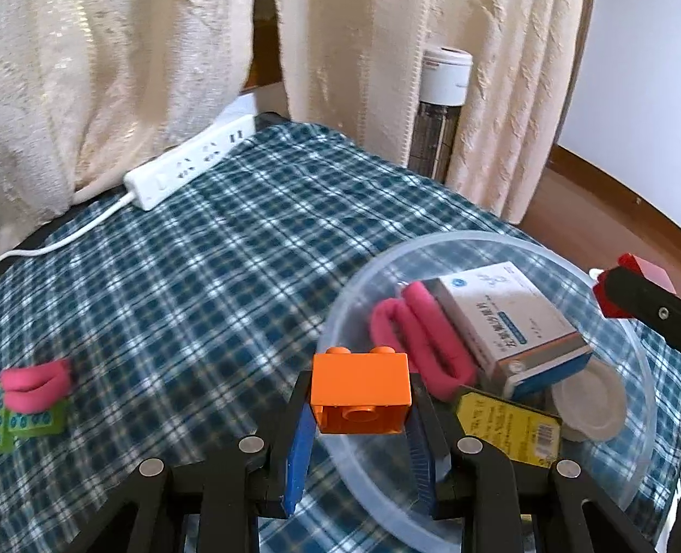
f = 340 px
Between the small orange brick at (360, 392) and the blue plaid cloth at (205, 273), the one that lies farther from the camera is the blue plaid cloth.
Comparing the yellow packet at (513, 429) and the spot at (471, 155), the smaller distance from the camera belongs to the yellow packet at (513, 429).
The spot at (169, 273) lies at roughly 0.261 m from the camera.
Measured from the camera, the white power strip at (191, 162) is 0.352 m away.
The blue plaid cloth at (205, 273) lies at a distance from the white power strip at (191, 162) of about 0.175 m.
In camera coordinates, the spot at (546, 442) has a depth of 0.130 m.
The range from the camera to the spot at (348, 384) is 0.101 m.
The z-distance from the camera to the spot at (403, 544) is 0.129 m.
